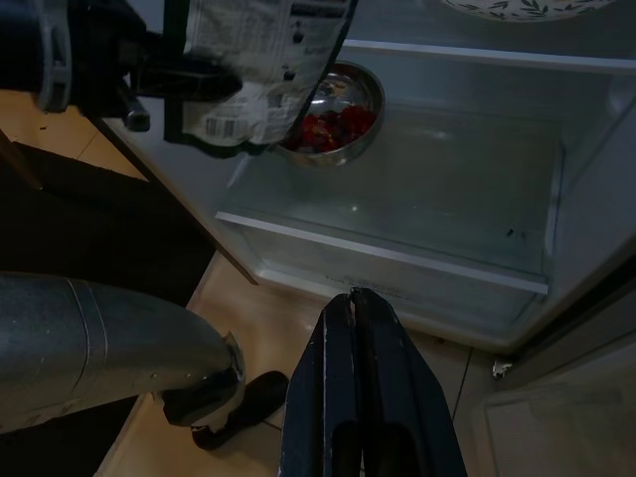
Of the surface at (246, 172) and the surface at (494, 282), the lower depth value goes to the surface at (494, 282).
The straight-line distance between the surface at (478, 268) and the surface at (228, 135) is 308 millimeters.
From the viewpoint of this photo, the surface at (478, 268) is 445 millimeters away.
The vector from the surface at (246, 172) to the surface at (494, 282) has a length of 357 millimeters.
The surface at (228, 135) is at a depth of 306 millimeters.
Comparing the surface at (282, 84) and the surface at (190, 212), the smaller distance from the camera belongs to the surface at (282, 84).
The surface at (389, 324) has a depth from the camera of 84 millimeters.
